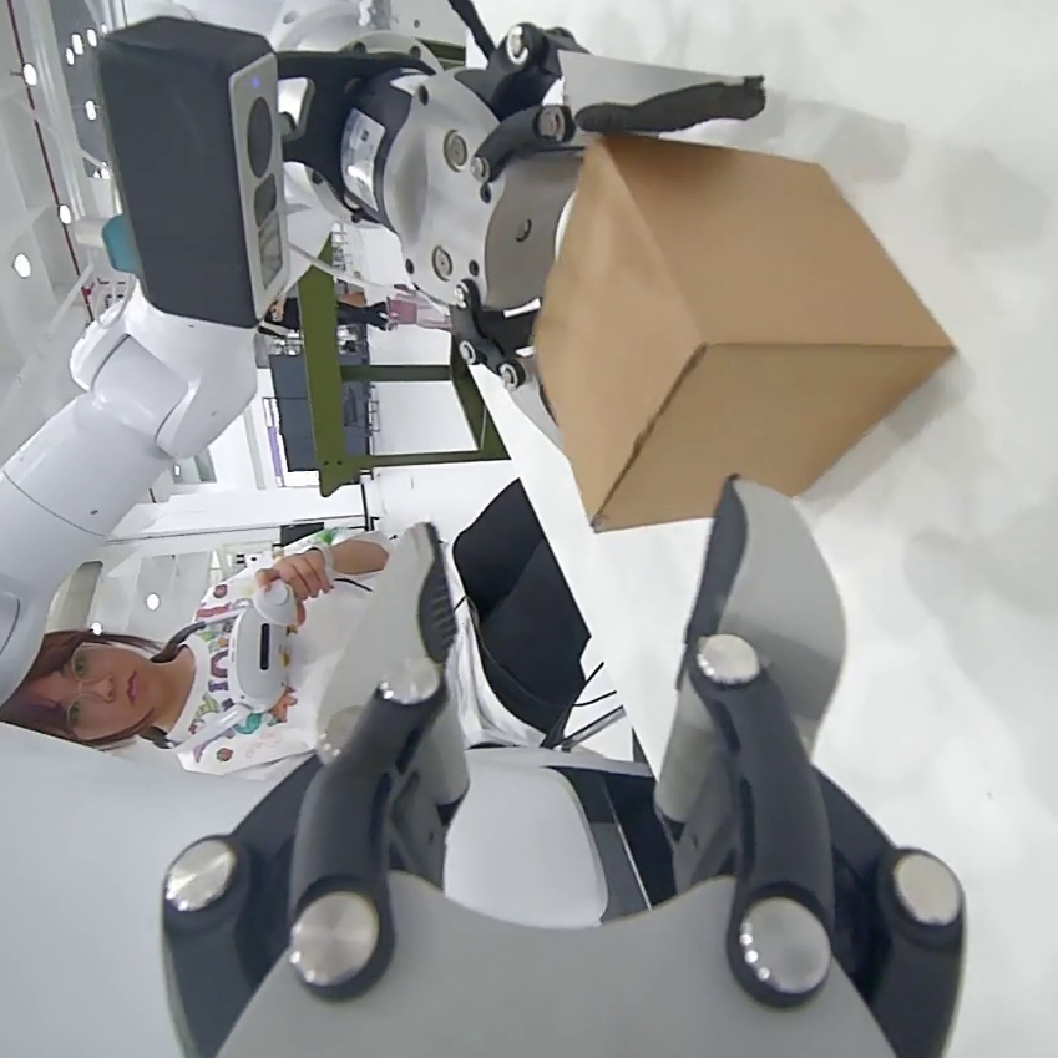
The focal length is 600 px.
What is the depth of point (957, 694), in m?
0.166
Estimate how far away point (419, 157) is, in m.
0.201
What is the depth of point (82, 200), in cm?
554.4
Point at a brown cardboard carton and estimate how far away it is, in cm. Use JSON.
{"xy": [728, 319], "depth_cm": 13.1}
